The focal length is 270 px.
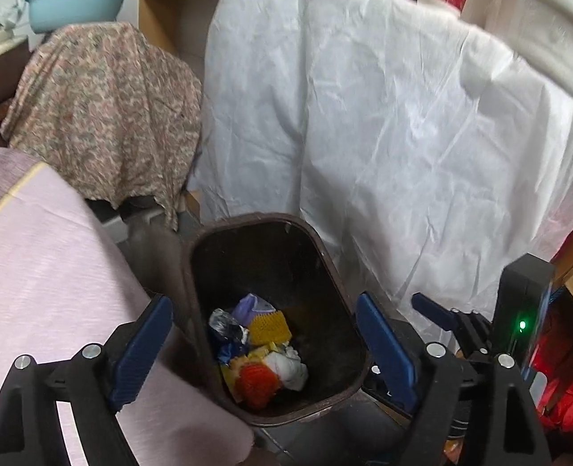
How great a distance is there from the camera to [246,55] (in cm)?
41.8

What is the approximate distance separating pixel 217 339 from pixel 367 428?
61.9 cm

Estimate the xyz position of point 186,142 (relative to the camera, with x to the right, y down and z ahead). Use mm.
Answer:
(-319, -292, 808)

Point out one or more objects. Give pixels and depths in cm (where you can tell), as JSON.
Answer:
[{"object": "white sheet", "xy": [375, 123], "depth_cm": 31.6}, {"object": "dark brown trash bin", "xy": [335, 279], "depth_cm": 38.2}, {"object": "crumpled white tissue", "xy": [290, 370], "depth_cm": 47.8}, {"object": "purple packet", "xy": [252, 306], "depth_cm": 58.1}, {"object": "floral cloth", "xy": [107, 100], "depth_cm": 51.8}, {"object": "pink-grey cloth", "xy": [19, 279]}]

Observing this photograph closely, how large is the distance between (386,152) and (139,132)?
0.667 meters

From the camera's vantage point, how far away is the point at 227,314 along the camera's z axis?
0.548 m

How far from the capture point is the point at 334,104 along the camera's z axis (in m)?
0.346

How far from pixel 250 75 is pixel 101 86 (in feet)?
1.307

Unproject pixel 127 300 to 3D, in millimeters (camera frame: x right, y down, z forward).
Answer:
(-105, 47, 157)

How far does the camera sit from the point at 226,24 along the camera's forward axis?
1.375 feet

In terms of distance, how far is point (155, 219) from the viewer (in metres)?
0.999

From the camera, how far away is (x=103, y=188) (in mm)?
658

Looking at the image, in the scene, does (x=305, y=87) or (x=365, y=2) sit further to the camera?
(x=305, y=87)

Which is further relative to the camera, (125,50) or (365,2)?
(125,50)

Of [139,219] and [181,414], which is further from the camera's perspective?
[139,219]

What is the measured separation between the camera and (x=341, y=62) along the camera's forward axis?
0.319 metres

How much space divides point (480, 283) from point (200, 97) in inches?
33.68

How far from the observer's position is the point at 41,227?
163 millimetres
